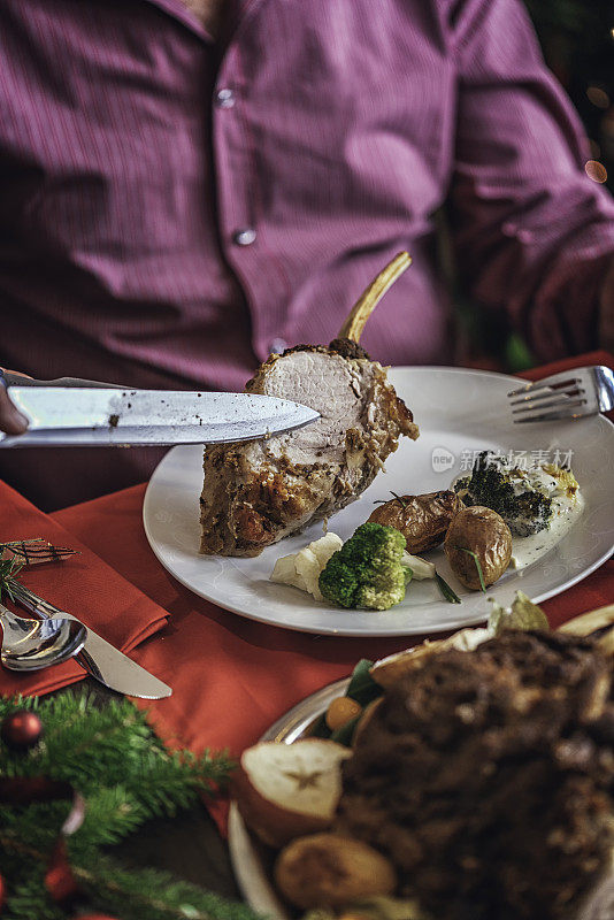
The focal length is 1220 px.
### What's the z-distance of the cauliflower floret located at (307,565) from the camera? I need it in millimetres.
around 711 mm

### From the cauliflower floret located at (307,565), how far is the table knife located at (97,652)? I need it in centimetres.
around 13 cm

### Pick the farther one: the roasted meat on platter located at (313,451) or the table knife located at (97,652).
the roasted meat on platter

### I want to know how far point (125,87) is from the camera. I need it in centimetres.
around 100 cm

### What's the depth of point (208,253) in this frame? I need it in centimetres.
around 104 cm

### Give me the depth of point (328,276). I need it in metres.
around 1.11 m

